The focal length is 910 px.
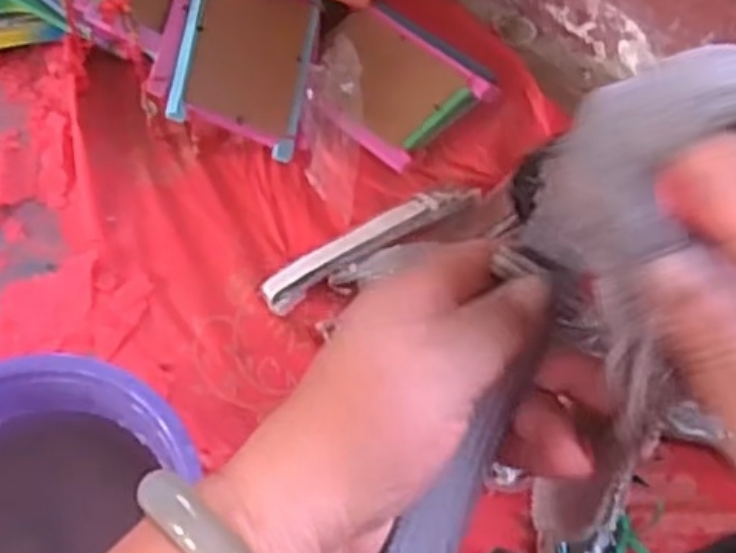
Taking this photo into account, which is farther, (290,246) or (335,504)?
(290,246)

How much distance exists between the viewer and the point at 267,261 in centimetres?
97.8

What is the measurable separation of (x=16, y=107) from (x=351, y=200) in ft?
1.484

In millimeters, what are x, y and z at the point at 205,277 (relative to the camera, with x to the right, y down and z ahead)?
(-175, 1, 965)

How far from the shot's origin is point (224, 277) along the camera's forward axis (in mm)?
965

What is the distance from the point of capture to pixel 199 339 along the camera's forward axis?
0.916 metres

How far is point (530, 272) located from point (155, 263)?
2.385 ft

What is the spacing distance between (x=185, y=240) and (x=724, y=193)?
79.6 centimetres

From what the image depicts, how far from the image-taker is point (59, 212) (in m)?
1.007

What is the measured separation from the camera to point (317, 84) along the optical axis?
106.6 cm

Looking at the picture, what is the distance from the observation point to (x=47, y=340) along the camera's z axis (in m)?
0.921

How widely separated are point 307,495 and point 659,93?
151 millimetres

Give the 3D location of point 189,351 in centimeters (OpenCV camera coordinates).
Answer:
(-18.2, 7.5, 91.0)

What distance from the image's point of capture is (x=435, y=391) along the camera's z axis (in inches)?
10.77

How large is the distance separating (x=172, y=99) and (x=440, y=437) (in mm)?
782

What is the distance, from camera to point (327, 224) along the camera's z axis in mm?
1005

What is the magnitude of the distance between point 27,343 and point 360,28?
0.545 m

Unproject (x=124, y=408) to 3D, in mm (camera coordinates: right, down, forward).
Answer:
(-215, 115, 788)

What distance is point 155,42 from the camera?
39.11 inches
